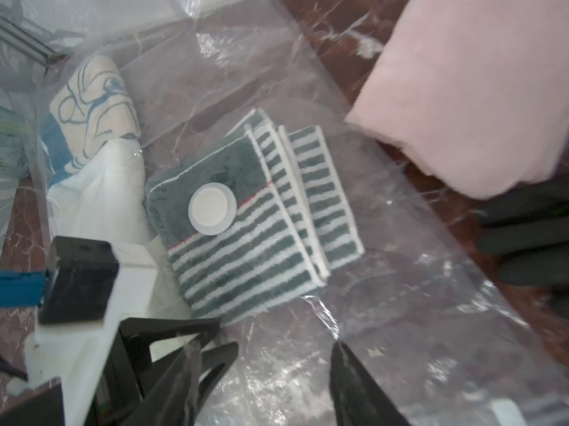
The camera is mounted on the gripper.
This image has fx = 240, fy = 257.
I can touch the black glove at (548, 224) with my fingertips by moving 0.209 metres right, 0.003 metres up and 0.095 metres forward.
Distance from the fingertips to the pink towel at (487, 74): 0.266 metres.
